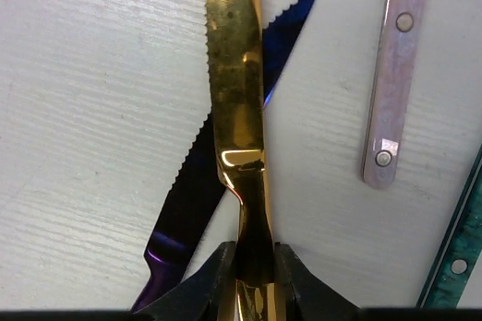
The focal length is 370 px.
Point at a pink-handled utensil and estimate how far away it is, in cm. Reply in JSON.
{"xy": [395, 82], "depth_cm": 12.5}
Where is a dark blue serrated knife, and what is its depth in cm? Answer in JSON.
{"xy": [198, 202], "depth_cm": 14.4}
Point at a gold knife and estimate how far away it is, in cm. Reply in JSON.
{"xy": [237, 100], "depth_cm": 12.9}
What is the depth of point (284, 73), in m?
0.131
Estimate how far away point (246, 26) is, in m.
0.123
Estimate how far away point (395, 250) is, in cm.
14.8
